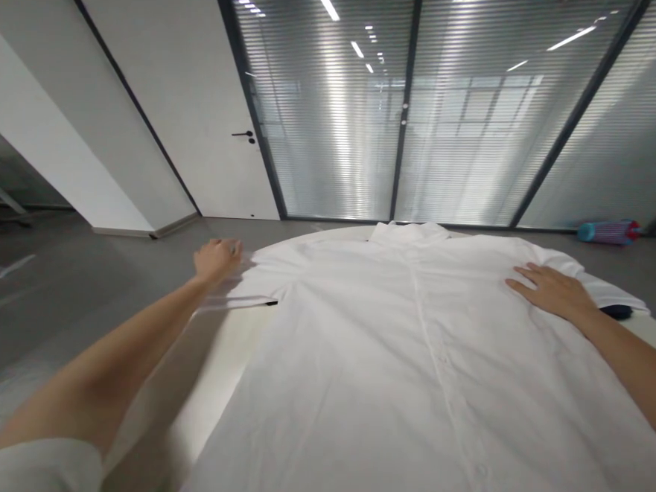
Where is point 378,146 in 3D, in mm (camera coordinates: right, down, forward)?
(1068, -2692, 4811)

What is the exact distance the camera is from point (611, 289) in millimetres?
363

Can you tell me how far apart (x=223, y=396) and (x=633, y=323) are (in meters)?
0.609

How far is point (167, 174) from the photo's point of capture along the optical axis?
2.392 metres

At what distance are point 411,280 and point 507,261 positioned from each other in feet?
0.742

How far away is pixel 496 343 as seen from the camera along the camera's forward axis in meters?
0.298

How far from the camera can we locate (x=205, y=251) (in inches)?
19.89

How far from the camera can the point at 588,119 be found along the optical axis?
1730mm

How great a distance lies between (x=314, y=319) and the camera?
0.363 metres

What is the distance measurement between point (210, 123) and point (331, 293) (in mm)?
2254

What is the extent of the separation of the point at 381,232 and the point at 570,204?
232.6 cm

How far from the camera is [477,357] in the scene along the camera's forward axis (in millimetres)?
281

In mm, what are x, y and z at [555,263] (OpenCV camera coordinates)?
(467, 47, 430)

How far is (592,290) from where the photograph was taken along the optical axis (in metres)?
0.360

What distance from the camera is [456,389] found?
0.244m

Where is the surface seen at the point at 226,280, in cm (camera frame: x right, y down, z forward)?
(-19.8, 9.3, 49.7)
